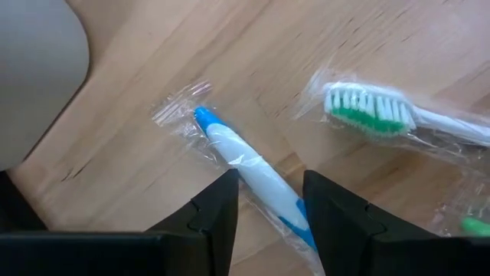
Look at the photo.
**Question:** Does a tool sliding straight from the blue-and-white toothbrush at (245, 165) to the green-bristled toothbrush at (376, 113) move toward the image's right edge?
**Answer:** Yes

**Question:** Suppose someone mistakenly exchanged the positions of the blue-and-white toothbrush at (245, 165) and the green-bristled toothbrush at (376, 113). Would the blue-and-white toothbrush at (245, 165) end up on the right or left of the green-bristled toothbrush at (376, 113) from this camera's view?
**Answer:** Right

